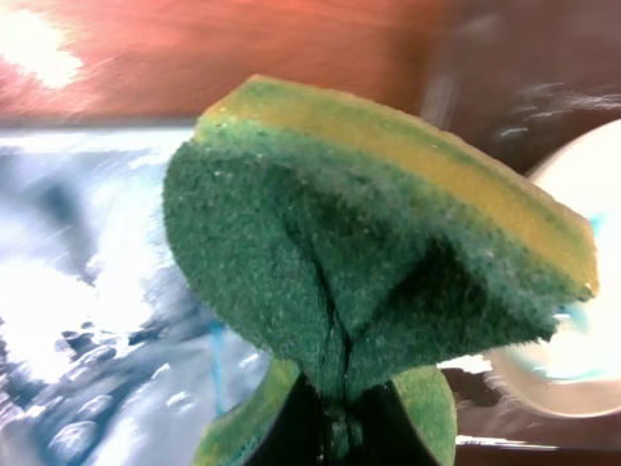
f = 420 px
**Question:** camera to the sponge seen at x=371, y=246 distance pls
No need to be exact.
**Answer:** Around 7 cm.

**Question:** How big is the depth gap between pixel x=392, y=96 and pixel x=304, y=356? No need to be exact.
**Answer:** Around 12 cm.

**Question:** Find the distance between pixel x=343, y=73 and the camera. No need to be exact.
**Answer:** Around 19 cm.

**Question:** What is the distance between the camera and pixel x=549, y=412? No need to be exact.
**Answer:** Around 25 cm.

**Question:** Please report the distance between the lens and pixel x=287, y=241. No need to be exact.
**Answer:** Around 8 cm.

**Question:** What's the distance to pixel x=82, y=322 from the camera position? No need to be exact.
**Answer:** Around 22 cm.

